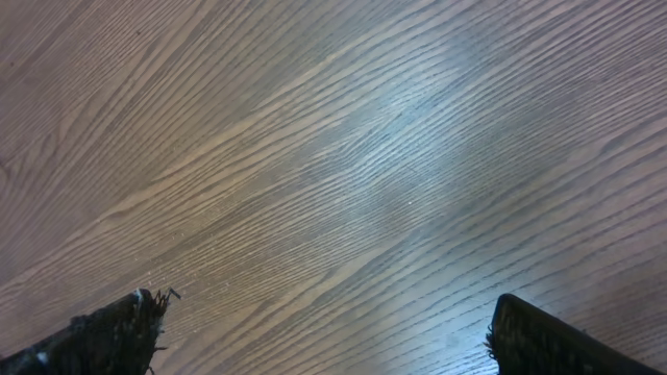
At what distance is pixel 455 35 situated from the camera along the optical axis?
259 millimetres

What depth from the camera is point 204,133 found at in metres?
0.332

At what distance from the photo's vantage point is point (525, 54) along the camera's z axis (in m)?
0.246

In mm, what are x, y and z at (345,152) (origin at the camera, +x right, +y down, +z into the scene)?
(13, -28, 291)

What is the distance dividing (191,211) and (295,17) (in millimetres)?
212

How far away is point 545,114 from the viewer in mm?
245

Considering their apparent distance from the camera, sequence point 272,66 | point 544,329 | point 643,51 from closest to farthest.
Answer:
point 544,329
point 643,51
point 272,66

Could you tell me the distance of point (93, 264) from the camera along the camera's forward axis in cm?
39.0

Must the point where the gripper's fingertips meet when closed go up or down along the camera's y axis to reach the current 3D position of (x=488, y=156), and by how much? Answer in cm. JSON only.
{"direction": "up", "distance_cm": 5.7}

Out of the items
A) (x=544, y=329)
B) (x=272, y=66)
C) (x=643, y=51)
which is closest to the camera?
(x=544, y=329)

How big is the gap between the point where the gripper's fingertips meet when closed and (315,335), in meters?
0.241

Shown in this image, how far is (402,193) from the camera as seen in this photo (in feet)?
0.916

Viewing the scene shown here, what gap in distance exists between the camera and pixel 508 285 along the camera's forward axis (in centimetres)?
26.0

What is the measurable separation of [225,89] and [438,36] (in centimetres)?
19.5

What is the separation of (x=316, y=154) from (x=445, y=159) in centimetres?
10.8

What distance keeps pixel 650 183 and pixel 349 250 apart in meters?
0.221

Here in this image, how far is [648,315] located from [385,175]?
20.8 cm

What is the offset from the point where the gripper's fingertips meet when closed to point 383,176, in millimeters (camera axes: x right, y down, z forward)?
(44, -42, 188)

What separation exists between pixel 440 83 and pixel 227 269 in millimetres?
259

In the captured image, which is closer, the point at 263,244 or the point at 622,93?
the point at 622,93

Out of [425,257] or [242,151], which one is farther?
[242,151]

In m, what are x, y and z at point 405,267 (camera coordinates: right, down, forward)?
(0.063, 0.068, 0.282)

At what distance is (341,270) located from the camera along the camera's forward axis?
30.0 cm

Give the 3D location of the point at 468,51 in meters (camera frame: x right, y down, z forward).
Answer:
(0.105, -0.102, 0.257)

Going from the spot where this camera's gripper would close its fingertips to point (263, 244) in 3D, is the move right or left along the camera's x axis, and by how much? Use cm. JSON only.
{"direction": "left", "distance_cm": 6.4}

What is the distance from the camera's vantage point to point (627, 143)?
0.231 m
